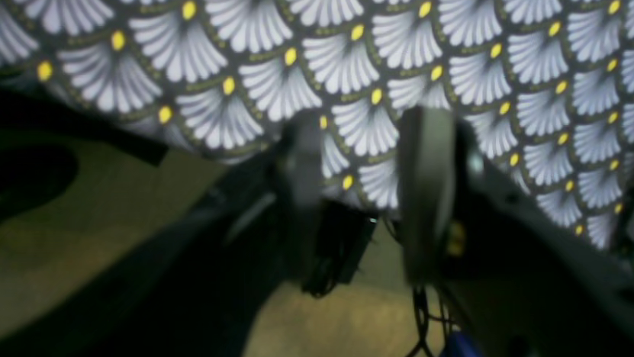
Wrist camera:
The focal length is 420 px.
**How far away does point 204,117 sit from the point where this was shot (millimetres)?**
163

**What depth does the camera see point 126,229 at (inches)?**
40.3

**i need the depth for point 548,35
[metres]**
0.166

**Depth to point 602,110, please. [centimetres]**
18.3

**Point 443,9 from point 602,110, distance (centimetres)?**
9.7

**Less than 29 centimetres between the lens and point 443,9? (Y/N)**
Y

